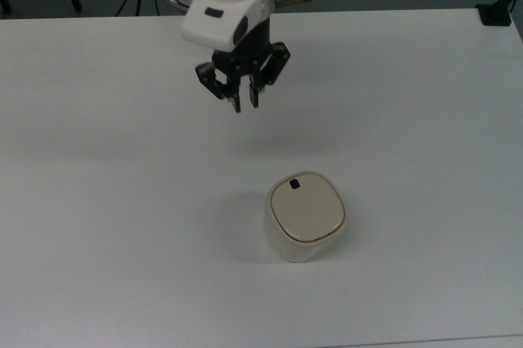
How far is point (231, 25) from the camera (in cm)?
46.3
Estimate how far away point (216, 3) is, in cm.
48.4
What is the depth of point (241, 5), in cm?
46.7
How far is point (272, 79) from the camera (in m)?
0.632
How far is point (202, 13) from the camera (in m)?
0.474
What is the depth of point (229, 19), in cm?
46.5
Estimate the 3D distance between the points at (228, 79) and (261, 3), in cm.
15.4
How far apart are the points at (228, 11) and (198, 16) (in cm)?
3.4
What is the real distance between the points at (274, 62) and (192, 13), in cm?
17.4
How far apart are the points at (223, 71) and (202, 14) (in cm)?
12.6
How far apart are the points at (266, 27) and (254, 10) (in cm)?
5.6
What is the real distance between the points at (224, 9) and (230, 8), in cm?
0.7
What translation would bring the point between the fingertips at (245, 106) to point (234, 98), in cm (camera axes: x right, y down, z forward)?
-1.7, -0.6, -3.4
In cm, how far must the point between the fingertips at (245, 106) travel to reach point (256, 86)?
5.2
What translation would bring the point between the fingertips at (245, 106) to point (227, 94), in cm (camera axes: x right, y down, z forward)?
-2.7, -1.1, -4.5
